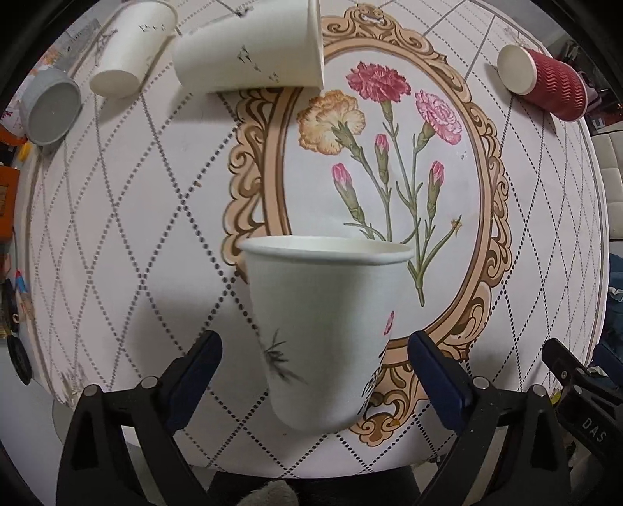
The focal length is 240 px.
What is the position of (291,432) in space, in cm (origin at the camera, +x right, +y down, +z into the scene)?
(-1.7, 12.7, 14.8)

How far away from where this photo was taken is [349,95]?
138 mm

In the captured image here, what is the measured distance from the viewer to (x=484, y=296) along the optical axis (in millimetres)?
149

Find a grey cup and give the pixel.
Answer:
(51, 106)

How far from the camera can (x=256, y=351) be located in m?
0.14

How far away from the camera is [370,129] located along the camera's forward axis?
0.14m

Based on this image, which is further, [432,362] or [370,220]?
[370,220]

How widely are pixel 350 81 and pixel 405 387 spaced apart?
0.23m

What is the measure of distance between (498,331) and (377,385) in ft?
0.38

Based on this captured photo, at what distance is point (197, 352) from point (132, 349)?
0.363 ft

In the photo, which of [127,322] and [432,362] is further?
[127,322]

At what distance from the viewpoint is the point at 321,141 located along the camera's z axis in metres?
0.14

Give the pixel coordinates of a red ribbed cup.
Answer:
(545, 83)

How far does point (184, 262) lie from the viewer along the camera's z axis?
140 millimetres

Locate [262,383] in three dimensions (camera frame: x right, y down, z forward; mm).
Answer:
(-34, 81, 145)

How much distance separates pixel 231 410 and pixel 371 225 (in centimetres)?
16.3

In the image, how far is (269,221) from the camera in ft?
0.46

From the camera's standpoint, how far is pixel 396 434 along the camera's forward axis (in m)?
0.15
